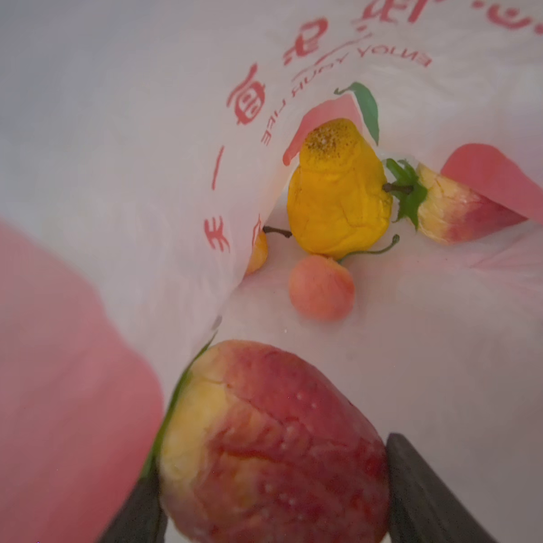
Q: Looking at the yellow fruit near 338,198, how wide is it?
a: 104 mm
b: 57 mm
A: b
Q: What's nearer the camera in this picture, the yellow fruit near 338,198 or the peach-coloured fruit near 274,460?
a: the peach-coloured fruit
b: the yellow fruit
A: a
